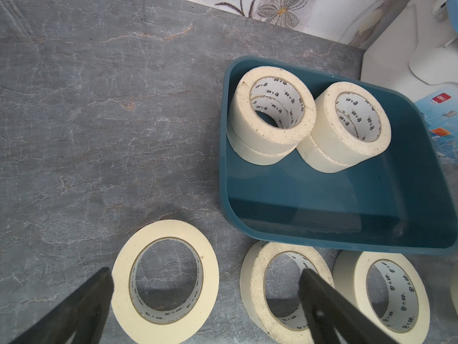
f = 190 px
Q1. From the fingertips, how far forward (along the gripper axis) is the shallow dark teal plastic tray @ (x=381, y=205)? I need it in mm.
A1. The shallow dark teal plastic tray @ (x=381, y=205) is 206 mm ahead.

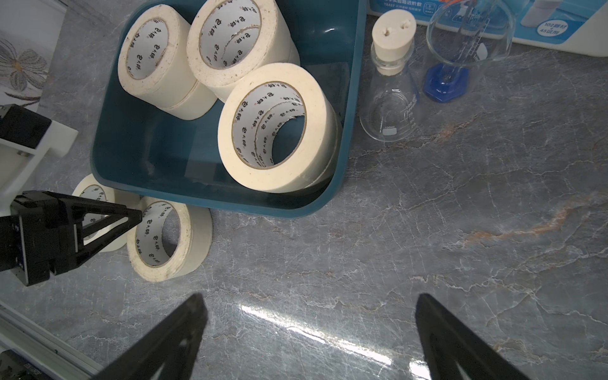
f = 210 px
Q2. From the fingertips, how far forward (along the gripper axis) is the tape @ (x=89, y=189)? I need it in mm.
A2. The tape @ (x=89, y=189) is 245 mm ahead.

